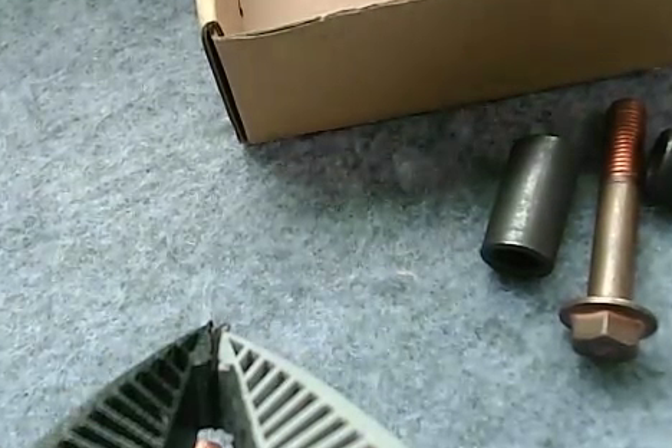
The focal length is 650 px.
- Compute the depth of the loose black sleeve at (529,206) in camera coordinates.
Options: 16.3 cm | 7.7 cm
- 16.3 cm
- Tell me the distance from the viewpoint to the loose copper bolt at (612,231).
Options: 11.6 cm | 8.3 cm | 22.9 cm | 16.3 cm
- 16.3 cm
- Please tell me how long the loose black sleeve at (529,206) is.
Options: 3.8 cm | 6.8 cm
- 3.8 cm
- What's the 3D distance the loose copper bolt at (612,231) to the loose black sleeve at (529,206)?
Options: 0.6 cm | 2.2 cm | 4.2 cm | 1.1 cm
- 2.2 cm
